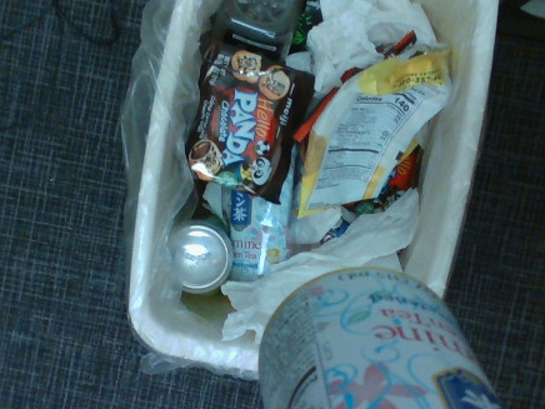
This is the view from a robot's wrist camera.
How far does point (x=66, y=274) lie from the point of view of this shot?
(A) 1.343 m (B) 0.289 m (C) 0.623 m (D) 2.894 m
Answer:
C
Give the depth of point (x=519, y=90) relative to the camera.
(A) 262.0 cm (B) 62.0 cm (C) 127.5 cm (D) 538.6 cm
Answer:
B
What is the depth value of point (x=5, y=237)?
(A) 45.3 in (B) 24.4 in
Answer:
B
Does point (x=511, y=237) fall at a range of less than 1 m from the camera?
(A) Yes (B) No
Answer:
A
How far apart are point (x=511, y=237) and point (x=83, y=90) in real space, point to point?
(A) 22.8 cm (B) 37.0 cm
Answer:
B
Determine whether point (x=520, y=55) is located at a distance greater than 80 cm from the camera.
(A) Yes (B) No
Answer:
B
